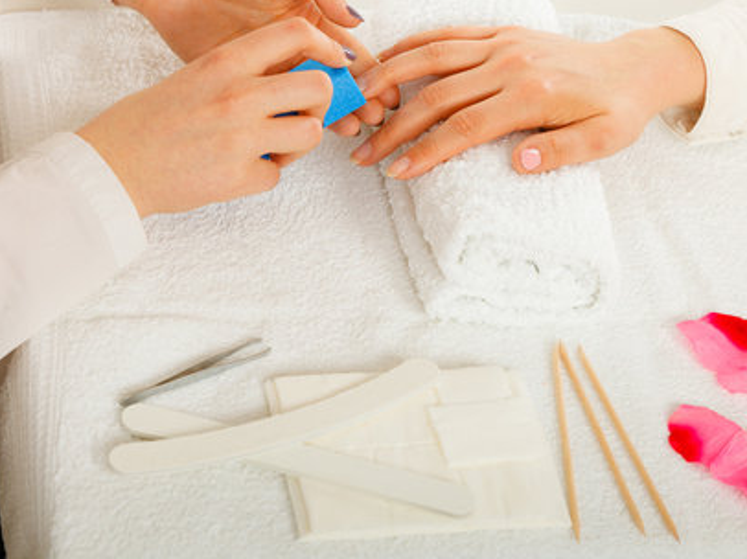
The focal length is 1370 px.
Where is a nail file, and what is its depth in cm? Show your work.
Position in the image: (317, 462)
Edges: (122, 414), (471, 502)
Size in pixels = sqrt((471 - 122)^2 + (502 - 414)^2) = 360 px
Real size ≈ 17.4 cm
Depth = focal length * real size / size in pixels = 1370 * 17.4 / 360 = 66.2 cm
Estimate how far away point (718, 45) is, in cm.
84.9
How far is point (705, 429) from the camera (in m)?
0.726
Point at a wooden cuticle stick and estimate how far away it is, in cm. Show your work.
Position in the image: (630, 445)
Edges: (578, 346), (679, 541)
Size in pixels = sqrt((679 - 578)^2 + (541 - 346)^2) = 220 px
Real size ≈ 11.2 cm
Depth = focal length * real size / size in pixels = 1370 * 11.2 / 220 = 69.7 cm
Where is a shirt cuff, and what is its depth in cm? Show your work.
Position in the image: (98, 192)
Edges: (57, 135), (140, 252)
Size in pixels = sqrt((140 - 57)^2 + (252 - 135)^2) = 143 px
Real size ≈ 7.2 cm
Depth = focal length * real size / size in pixels = 1370 * 7.2 / 143 = 69.0 cm
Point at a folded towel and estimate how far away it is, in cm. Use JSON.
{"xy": [479, 190], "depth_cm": 72.4}
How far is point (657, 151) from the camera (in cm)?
86.8
